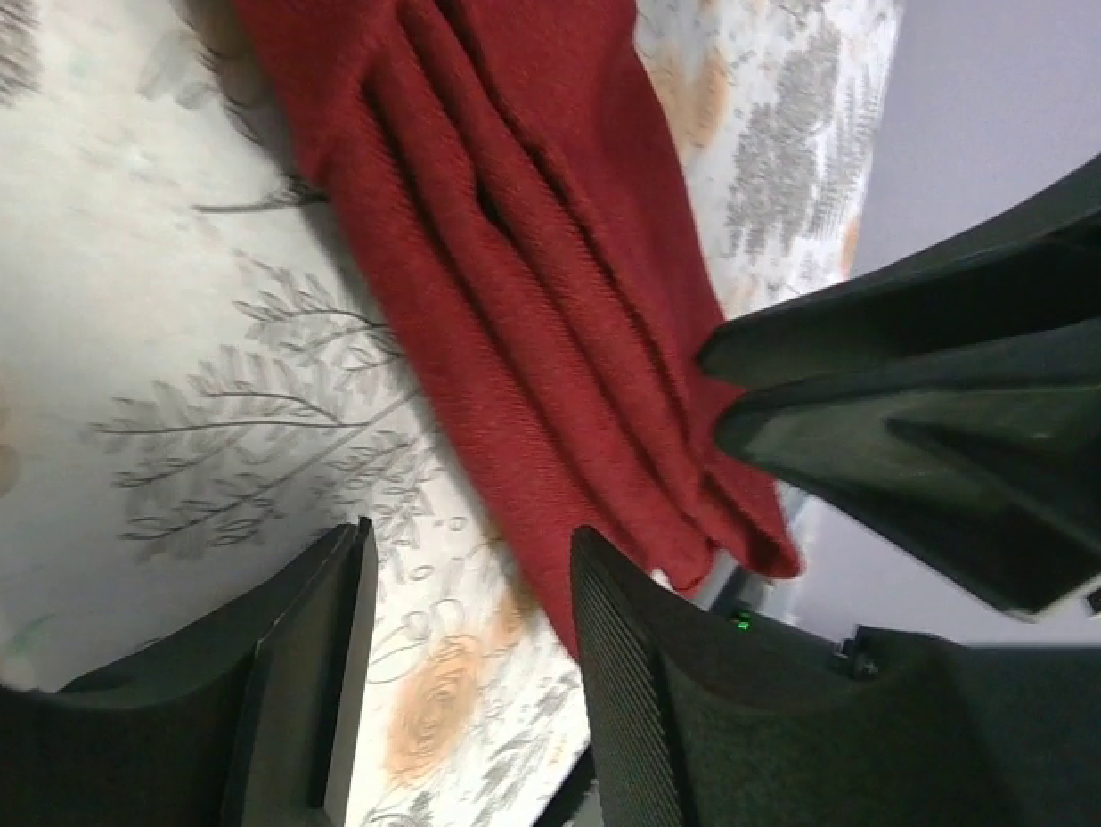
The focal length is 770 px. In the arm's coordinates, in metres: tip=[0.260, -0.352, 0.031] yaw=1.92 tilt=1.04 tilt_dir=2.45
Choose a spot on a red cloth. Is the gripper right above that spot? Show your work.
Red cloth: at (485, 152)
Where the gripper would land: (384, 503)
Error right in the picture ≈ 0.009 m
Error up in the picture ≈ 0.068 m
Picture right, in the arm's axes = (cos(yaw), sin(yaw)) = (cos(1.92), sin(1.92)) = (-0.342, 0.940)
Picture up, in the arm's axes = (-sin(yaw), cos(yaw)) = (-0.940, -0.342)
Move = error right · picture right + error up · picture up = 0.009 · (-0.342, 0.940) + 0.068 · (-0.940, -0.342) = (-0.067, -0.015) m
Target = tip + move = (0.260, -0.352) + (-0.067, -0.015) = (0.193, -0.367) m
Distance to move = √((-0.067)² + (-0.015)²) = 0.069 m
Lined up (within 0.02 m)? 0.069 ≥ 0.02, so no
